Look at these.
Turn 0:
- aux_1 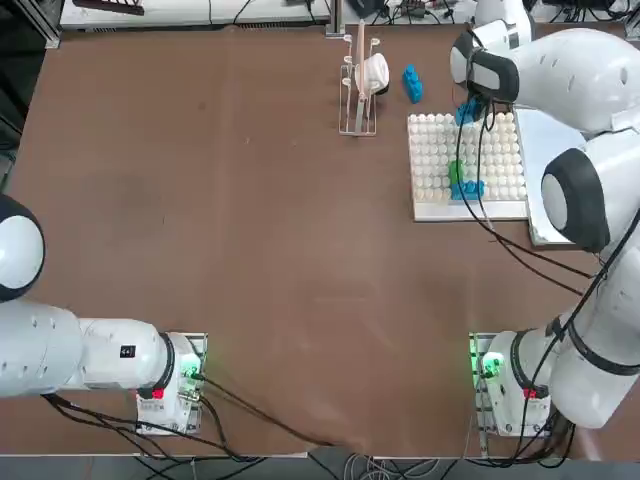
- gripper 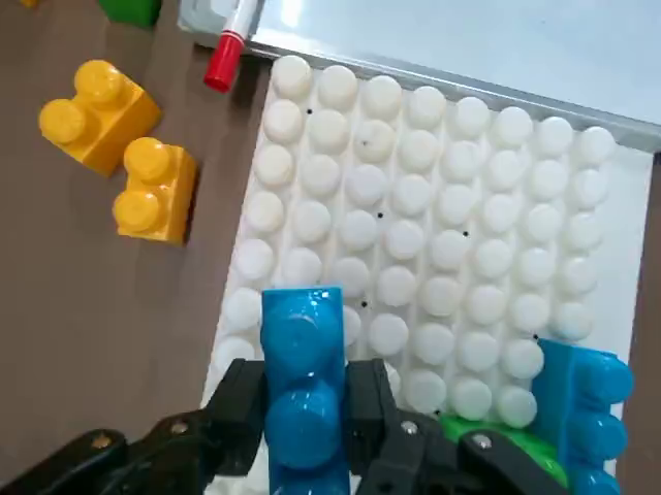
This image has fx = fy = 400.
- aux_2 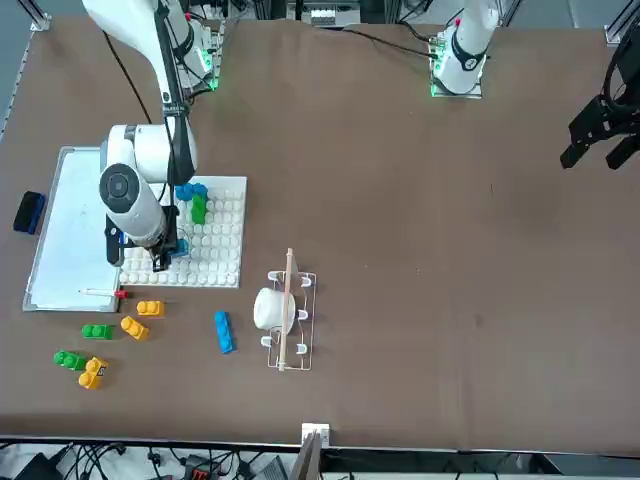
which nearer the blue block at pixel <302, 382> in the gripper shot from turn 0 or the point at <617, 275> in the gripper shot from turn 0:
The blue block at pixel <302, 382> in the gripper shot from turn 0
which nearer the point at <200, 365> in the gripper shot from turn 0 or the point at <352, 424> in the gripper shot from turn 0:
The point at <352, 424> in the gripper shot from turn 0
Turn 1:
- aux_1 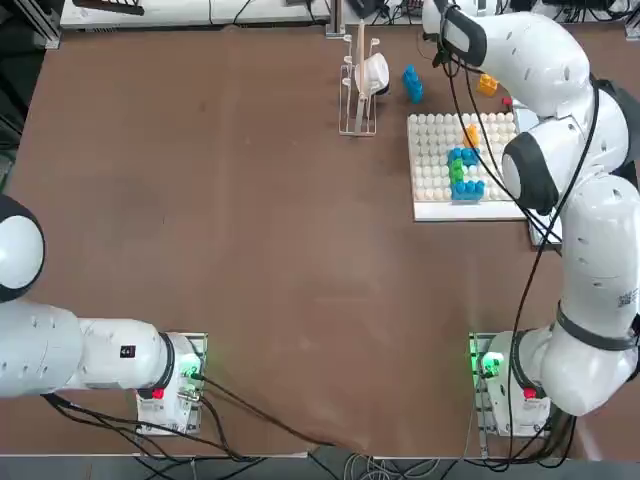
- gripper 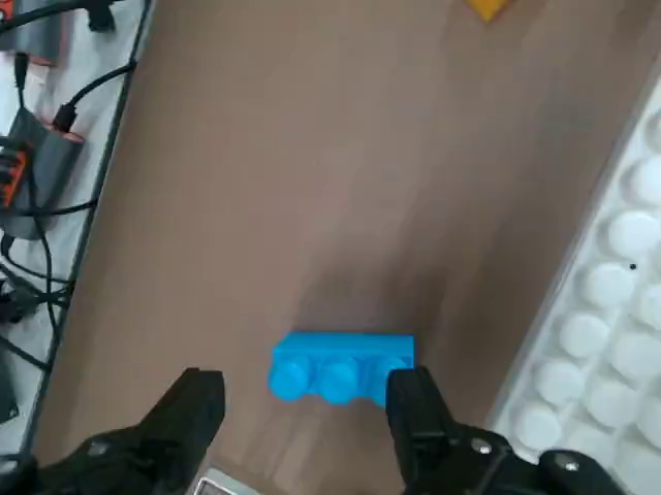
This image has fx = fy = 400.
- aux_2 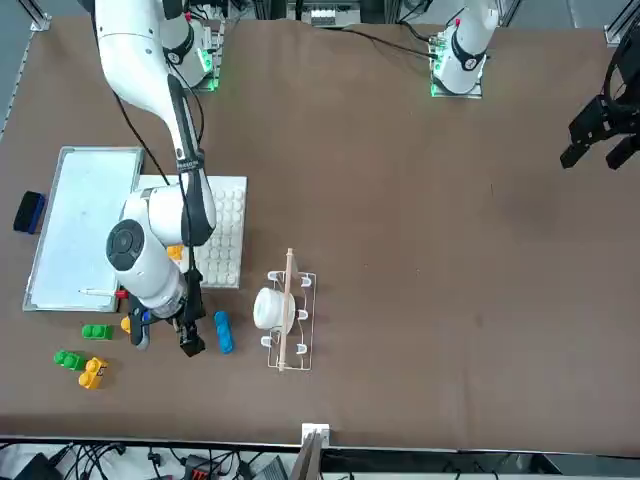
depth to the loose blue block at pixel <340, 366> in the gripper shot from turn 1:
24.7cm
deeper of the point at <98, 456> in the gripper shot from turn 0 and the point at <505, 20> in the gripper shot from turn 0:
The point at <505, 20> in the gripper shot from turn 0
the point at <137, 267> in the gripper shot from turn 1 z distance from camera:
33.1cm
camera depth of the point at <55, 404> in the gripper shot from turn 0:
27.3cm
